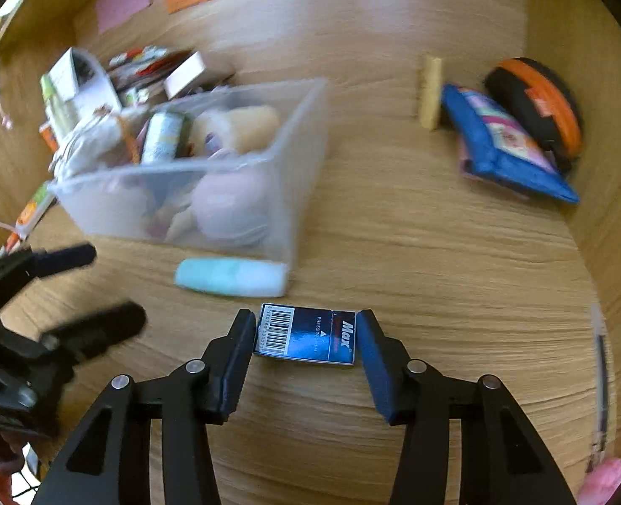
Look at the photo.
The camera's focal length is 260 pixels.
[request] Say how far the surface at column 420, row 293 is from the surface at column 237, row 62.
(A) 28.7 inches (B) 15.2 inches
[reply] (B) 15.2 inches
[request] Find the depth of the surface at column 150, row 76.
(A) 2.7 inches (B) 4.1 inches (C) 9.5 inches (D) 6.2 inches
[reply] (C) 9.5 inches
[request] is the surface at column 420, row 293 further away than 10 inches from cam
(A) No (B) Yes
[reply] (A) No
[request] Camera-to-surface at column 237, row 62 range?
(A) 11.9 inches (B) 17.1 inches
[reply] (A) 11.9 inches
